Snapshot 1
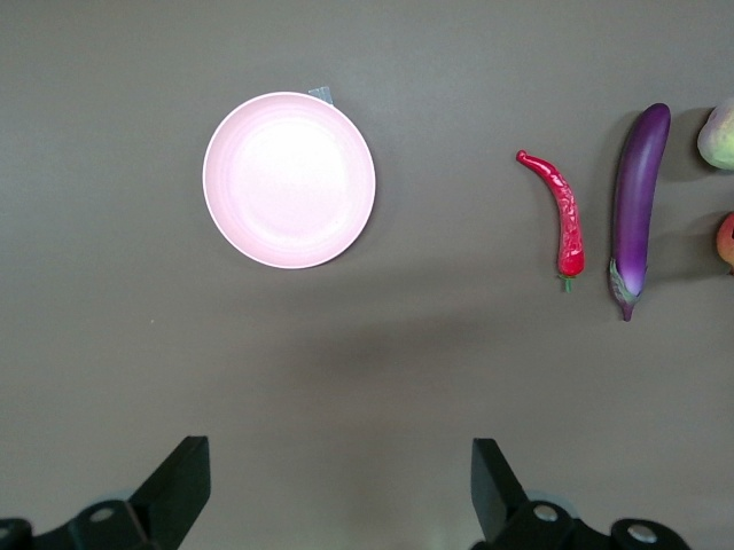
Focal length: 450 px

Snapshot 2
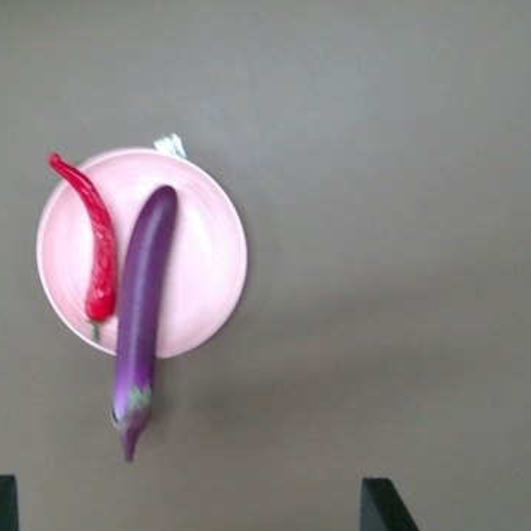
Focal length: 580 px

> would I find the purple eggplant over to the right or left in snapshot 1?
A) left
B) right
B)
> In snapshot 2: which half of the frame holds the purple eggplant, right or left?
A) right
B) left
B)
